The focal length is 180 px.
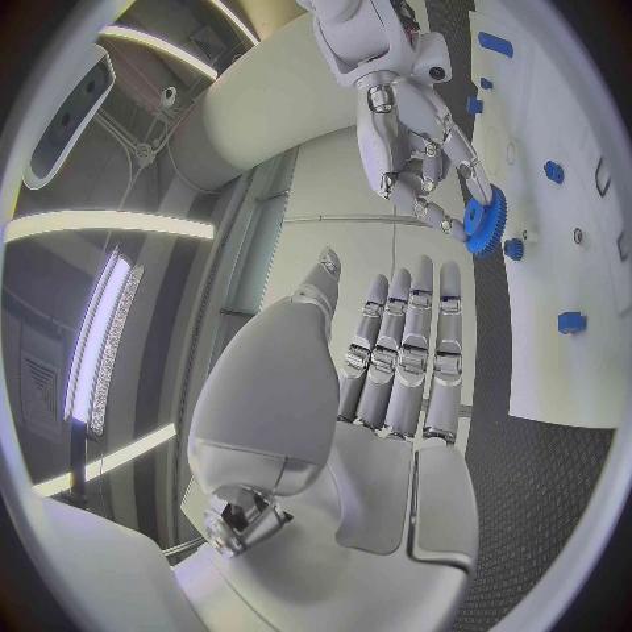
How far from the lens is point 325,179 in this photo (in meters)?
1.25

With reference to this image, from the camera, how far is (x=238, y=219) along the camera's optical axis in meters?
1.93

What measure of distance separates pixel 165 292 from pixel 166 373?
2.282 feet

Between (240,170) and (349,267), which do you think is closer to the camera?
(349,267)

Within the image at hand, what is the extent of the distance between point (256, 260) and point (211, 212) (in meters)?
0.92

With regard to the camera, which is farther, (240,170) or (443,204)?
(240,170)

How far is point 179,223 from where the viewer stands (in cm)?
123.3

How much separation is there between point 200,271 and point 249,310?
63.2 centimetres

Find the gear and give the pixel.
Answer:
[485, 221]

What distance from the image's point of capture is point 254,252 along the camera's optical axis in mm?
1926

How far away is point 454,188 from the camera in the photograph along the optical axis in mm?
842

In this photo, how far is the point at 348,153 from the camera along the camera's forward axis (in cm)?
123.0

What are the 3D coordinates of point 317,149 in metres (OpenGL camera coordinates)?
(-0.008, 1.261, -1.378)

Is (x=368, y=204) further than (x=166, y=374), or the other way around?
(x=166, y=374)

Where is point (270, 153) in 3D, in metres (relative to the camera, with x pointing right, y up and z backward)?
(-0.465, 1.276, -1.405)

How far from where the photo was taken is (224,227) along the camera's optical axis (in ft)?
5.88

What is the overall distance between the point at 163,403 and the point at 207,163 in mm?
2123

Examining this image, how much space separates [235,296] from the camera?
1.91 m
